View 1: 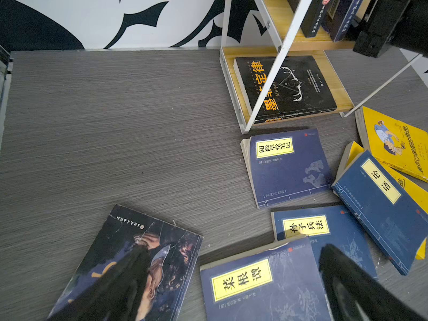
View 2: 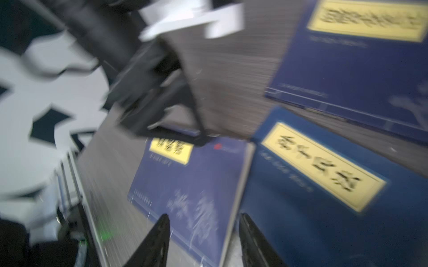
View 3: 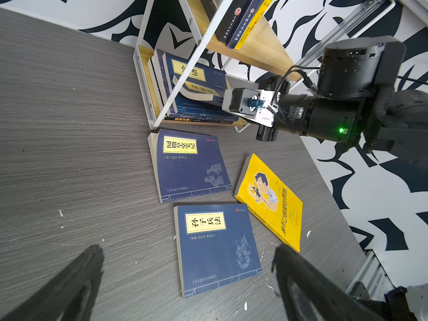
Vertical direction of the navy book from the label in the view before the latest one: up
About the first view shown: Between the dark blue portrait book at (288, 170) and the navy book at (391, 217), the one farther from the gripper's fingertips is the navy book.
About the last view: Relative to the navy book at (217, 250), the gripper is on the left.
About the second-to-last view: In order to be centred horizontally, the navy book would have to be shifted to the left.
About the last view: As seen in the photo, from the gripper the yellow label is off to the right.
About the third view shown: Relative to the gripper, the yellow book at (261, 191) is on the right.
